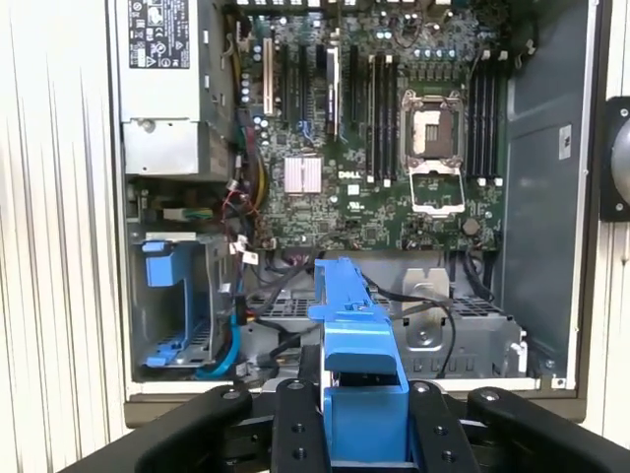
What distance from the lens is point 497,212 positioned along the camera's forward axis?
1.575 feet

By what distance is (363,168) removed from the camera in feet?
1.542

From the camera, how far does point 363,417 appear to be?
3.79 inches

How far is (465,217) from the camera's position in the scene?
0.480 metres

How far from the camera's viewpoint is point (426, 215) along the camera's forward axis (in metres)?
0.479

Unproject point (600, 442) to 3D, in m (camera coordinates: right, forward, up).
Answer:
(0.062, 0.083, -0.044)

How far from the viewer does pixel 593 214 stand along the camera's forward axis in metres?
0.331

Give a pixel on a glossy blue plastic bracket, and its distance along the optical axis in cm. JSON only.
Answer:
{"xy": [358, 370], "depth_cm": 10.0}

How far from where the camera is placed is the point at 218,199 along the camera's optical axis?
469 mm

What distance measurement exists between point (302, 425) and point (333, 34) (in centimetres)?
40.0

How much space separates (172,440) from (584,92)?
1.287ft

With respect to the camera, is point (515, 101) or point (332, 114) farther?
point (515, 101)

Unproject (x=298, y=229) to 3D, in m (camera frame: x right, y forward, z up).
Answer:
(-0.022, 0.478, 0.012)

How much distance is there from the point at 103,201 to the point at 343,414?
1.634 ft

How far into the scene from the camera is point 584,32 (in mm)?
323

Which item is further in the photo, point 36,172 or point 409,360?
point 36,172

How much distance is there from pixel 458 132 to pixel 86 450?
64.5 cm

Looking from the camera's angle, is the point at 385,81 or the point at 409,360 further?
the point at 385,81
